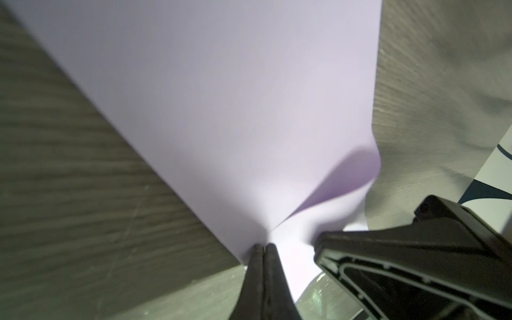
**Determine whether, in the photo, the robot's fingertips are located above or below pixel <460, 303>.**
Above.

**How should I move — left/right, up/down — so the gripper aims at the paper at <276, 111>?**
Right: 0.2 inches; up: 2.8 inches.

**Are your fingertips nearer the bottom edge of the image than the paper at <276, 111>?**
Yes.

